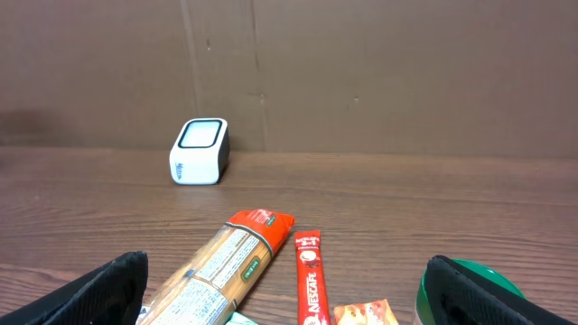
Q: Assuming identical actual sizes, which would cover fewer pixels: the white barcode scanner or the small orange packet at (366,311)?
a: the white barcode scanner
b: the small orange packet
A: a
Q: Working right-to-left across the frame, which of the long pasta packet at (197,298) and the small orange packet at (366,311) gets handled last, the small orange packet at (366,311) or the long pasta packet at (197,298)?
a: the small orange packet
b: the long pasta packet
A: b
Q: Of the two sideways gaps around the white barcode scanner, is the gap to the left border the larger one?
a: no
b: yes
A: a
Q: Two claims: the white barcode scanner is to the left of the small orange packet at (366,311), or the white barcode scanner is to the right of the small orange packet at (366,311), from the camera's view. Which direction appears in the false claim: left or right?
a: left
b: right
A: b
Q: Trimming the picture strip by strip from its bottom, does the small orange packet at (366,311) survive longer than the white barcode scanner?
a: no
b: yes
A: a
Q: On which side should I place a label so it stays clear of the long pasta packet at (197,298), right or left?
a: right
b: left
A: a
